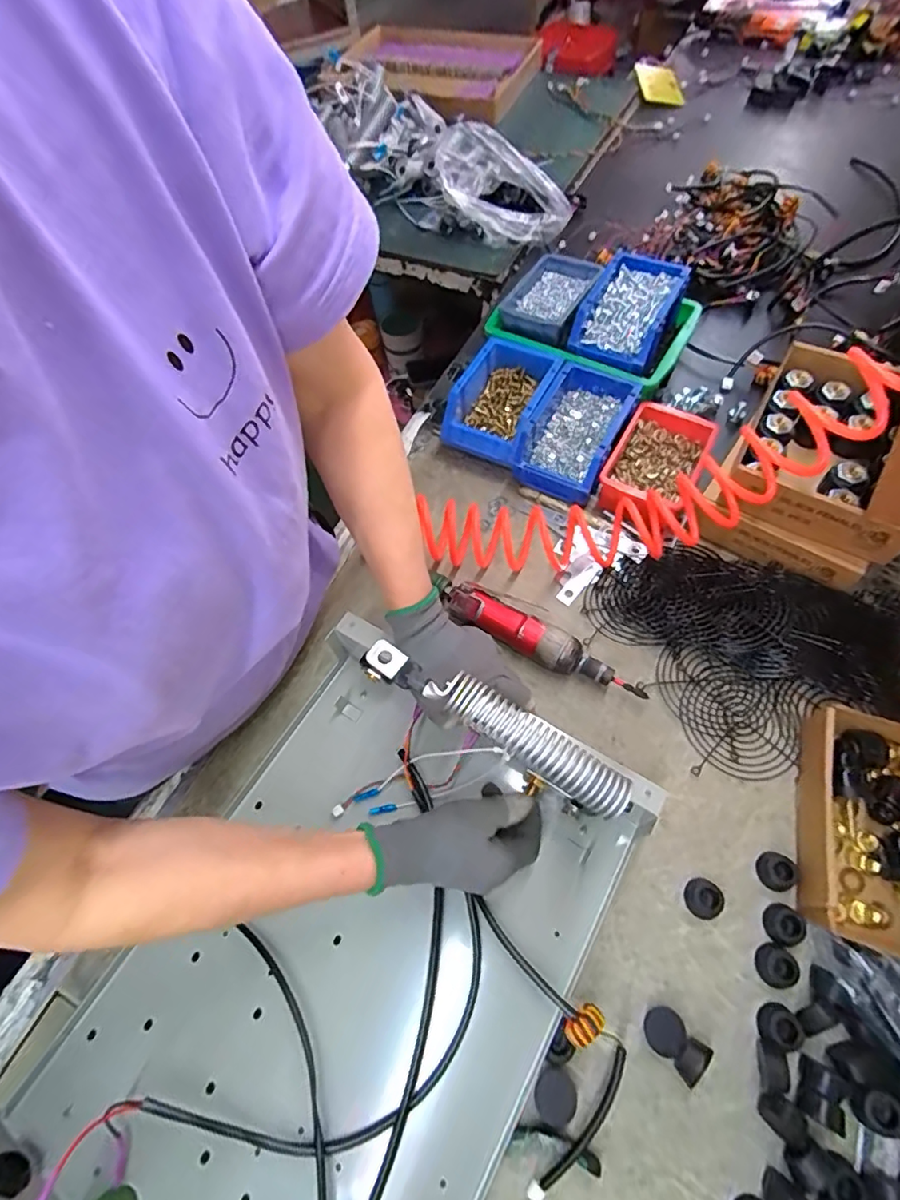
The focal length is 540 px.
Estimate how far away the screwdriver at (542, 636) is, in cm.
56.7
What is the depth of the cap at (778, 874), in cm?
46.3
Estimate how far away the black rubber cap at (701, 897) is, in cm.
45.8
